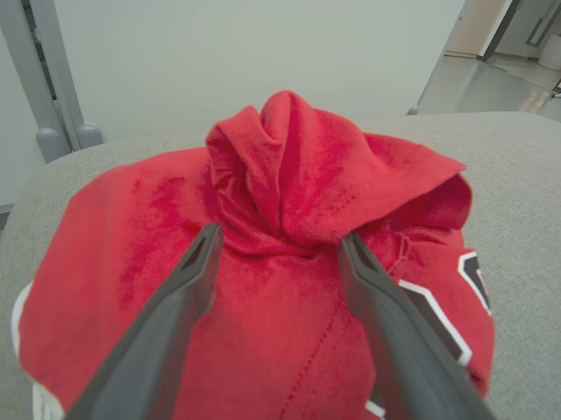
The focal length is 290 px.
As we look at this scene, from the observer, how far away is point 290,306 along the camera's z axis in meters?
0.111

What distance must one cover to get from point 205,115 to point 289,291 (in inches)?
24.21

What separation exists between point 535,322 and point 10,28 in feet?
2.411

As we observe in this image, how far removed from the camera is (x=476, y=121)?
1.668 ft

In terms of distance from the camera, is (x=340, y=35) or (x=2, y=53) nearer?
(x=2, y=53)

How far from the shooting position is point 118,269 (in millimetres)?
110

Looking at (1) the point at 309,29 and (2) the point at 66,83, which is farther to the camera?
(1) the point at 309,29

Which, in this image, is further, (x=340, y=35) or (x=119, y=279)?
(x=340, y=35)

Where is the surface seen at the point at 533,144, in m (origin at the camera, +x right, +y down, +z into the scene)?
(0.409, -0.105, 0.467)

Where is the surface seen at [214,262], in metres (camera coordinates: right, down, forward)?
(-0.022, 0.017, 0.095)

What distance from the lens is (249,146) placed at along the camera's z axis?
112mm

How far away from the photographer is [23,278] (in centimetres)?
19.5

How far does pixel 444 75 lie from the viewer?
257.6cm

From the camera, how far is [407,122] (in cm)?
45.8

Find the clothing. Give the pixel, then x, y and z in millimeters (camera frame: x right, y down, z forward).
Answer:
(268, 175), at (-5, -14, 114)

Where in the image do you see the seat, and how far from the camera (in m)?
(549, 233), 0.296 m

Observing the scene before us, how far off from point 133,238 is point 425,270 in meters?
0.119

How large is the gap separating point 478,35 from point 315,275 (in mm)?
4131

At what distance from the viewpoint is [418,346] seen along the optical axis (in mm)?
63
